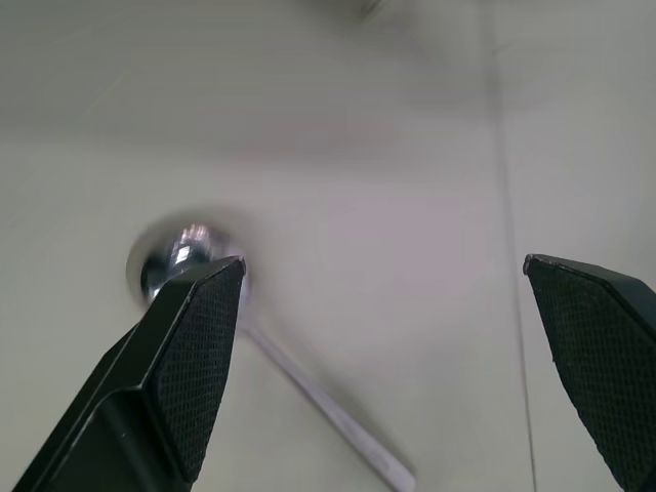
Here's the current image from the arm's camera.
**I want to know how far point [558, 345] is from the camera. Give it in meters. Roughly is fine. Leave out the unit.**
0.09

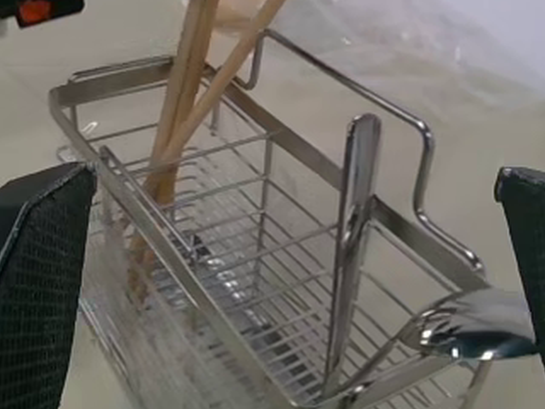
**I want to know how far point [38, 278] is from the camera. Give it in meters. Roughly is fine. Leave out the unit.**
0.07

